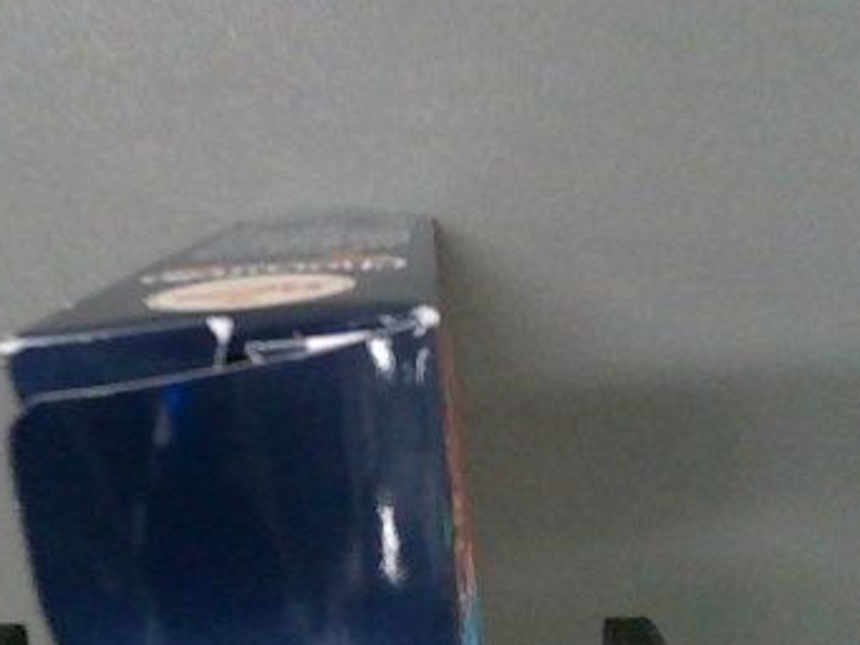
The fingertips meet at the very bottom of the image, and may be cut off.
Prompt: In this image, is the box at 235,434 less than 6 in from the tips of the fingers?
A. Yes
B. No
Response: A

